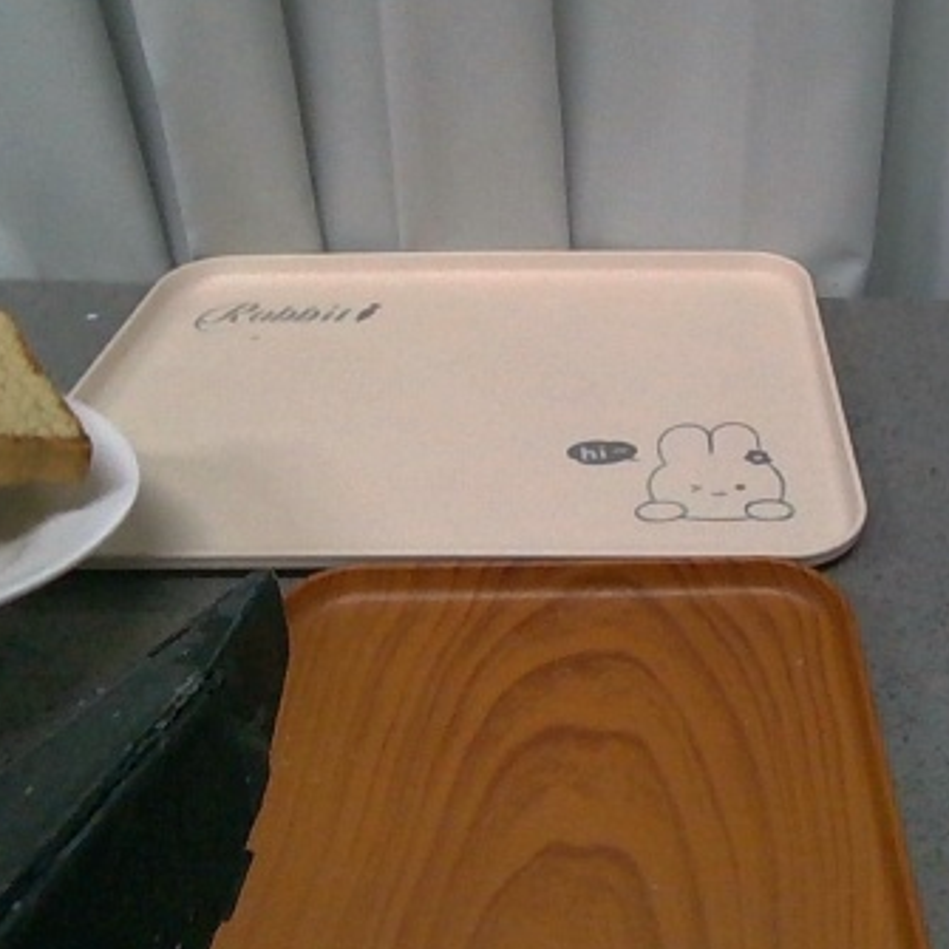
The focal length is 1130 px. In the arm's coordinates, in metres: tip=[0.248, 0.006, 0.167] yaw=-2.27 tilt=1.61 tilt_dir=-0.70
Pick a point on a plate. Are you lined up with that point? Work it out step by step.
Plate: pixel (32, 531)
Where the gripper would land if lowered vertically: below the picture
Error right in the picture ≈ -0.222 m
Error up in the picture ≈ 0.234 m
Picture right, in the arm's axes = (cos(yaw), sin(yaw)) = (cos(-2.27), sin(-2.27)) = (-0.644, -0.765)
Picture up, in the arm's axes = (-sin(yaw), cos(yaw)) = (0.765, -0.644)
Move = error right · picture right + error up · picture up = -0.222 · (-0.644, -0.765) + 0.234 · (0.765, -0.644) = (0.322, 0.019) m
New position = tip + move = (0.248, 0.006) + (0.322, 0.019) = (0.570, 0.025) m
Distance to move = √(0.322² + 0.019²) = 0.323 m
Lined up (within 0.02 m)? 0.323 ≥ 0.02, so no
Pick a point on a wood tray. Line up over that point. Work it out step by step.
Wood tray: pixel (582, 786)
Where the gripper would land if lowered vertically: below the picture
Error right in the picture ≈ -0.033 m
Error up in the picture ≈ 0.180 m
Picture right, in the arm's axes = (cos(yaw), sin(yaw)) = (cos(-2.27), sin(-2.27)) = (-0.644, -0.765)
Picture up, in the arm's axes = (-sin(yaw), cos(yaw)) = (0.765, -0.644)
Move = error right · picture right + error up · picture up = -0.033 · (-0.644, -0.765) + 0.180 · (0.765, -0.644) = (0.159, -0.091) m
New position = tip + move = (0.248, 0.006) + (0.159, -0.091) = (0.407, -0.085) m
Distance to move = √(0.159² + (-0.091)²) = 0.183 m
Lined up already (within 0.02 m)? 0.183 ≥ 0.02, so no
